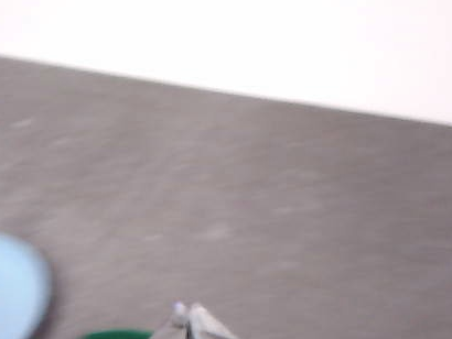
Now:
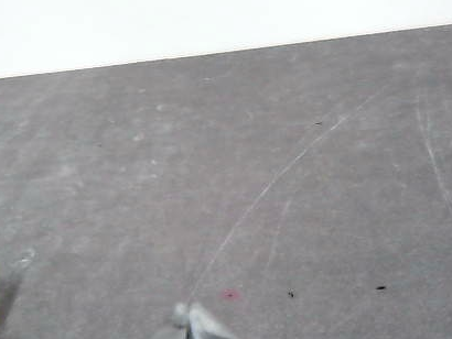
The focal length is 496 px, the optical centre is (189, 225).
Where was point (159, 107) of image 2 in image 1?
[309, 175]
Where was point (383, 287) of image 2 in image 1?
out of view
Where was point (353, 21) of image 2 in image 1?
out of view
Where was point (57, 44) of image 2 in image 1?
[226, 67]
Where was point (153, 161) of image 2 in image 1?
[298, 247]
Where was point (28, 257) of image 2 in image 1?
hidden
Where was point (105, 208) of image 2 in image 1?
[252, 291]
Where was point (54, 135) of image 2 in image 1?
[213, 182]
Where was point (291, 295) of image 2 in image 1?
out of view
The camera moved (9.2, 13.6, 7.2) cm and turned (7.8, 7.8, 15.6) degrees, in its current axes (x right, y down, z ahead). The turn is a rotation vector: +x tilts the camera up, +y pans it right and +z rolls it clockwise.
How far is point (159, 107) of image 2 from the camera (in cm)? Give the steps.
Same point in image 1: (309, 175)
Lens distortion: small
Corrected for the turn = (309, 175) rotated by (-7.8, -7.8, -15.6) degrees = (231, 222)
Parallax in y = 222 - 107 = 115 px
Pixels from centre = 222 - 225 = -3 px
Depth = (focal length * move down - pixels from centre * move ahead) / parallax = (496 * 13.6 - (-3) * 7.2) / 115 = (6745.6 - (-21.6)) / 115 = 6767.2 / 115 = 58.8 cm
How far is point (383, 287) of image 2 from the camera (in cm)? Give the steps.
Same point in image 1: out of view, so can't triangulate
Depth ≈ 29.9 cm
